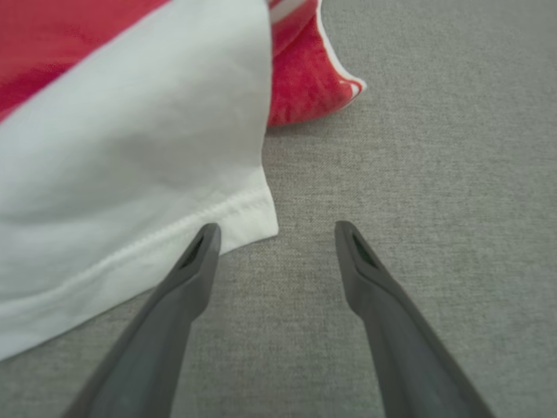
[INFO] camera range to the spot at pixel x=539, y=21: 21 cm
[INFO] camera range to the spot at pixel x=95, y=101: 7 cm
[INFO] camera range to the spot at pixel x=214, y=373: 9 cm
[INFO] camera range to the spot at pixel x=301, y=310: 10 cm
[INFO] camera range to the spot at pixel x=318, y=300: 10 cm
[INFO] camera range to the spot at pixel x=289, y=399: 9 cm
